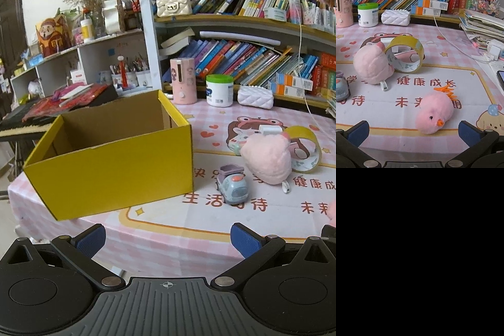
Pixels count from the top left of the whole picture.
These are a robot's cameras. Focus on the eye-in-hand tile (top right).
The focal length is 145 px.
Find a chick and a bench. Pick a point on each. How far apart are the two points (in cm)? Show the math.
Chick: pixel (434, 114), depth ~ 21.3 cm
Bench: pixel (456, 50), depth ~ 46.5 cm
Offset across the image ~ 20.4 cm
Depth offset = 46.5 - 21.3 = 25.2 cm
Distance = sqrt(offset across the image**2 + depth offset**2) = sqrt(20.4**2 + 25.2**2) = 32.4 cm
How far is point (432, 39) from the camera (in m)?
0.51
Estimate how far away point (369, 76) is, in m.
0.27
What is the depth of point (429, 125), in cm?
21.1
